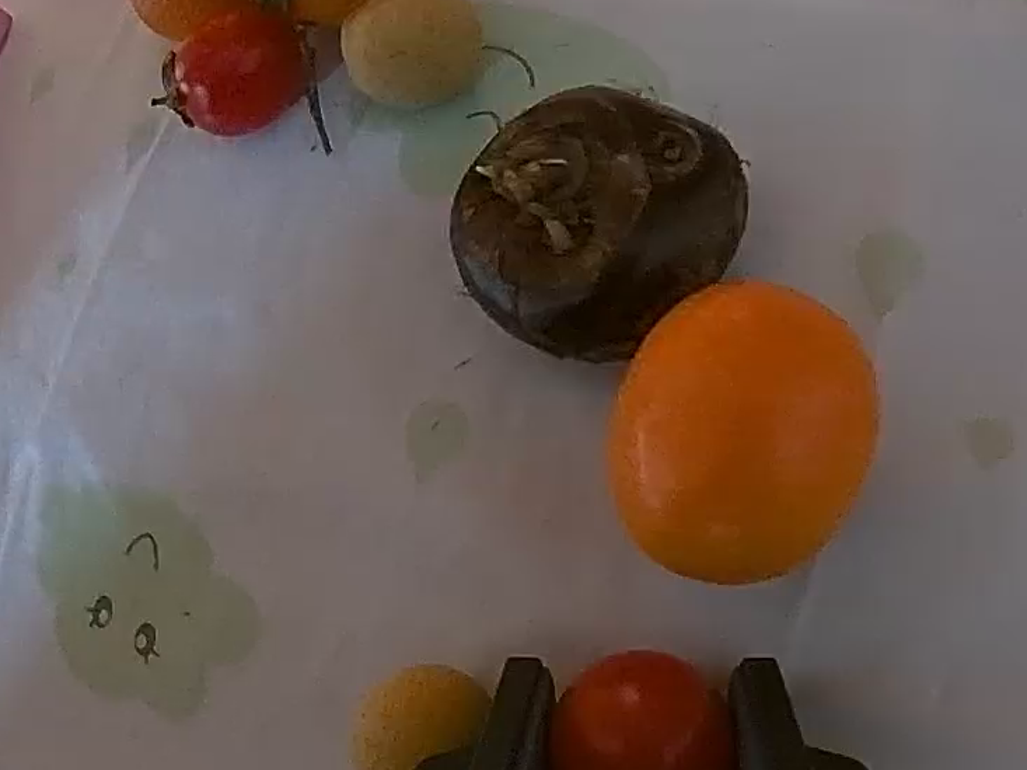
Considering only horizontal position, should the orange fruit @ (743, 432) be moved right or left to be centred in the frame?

left

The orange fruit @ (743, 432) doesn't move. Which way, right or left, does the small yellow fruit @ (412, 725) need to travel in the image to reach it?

right

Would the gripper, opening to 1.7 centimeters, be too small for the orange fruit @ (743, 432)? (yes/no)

yes

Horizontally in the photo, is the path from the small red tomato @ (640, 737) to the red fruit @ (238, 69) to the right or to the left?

left

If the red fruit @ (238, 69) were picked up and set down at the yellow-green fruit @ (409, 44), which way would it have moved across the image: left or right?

right

